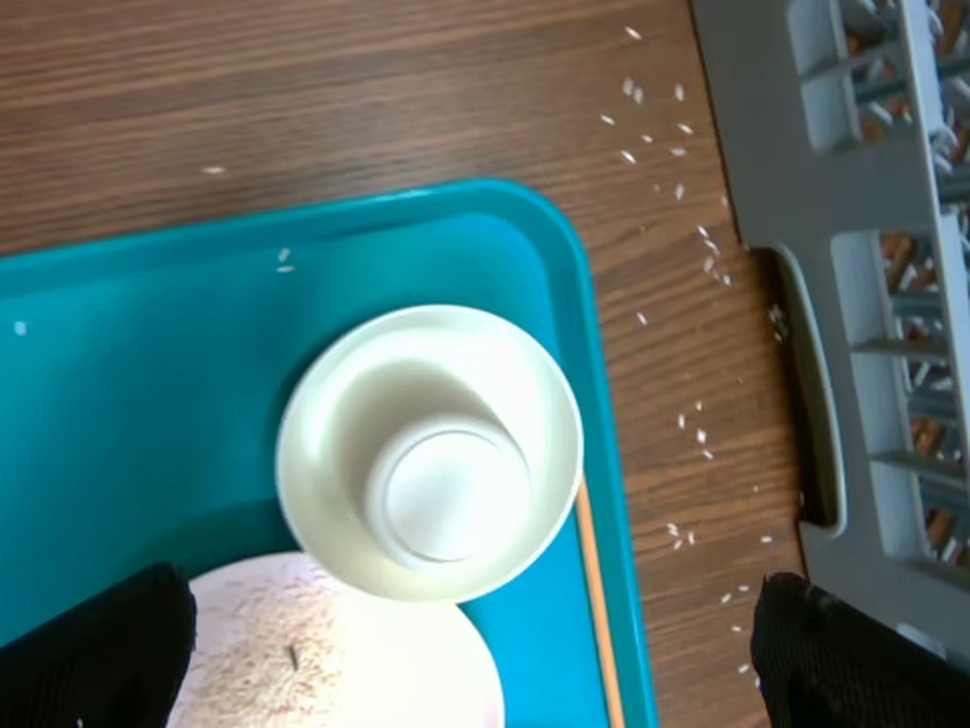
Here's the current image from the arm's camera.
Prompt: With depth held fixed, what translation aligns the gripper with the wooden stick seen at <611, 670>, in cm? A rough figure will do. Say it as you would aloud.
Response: Right by seven centimetres, then down by twenty-two centimetres.

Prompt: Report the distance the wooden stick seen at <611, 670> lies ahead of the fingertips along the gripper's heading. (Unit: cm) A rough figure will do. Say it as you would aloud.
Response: Sixteen centimetres.

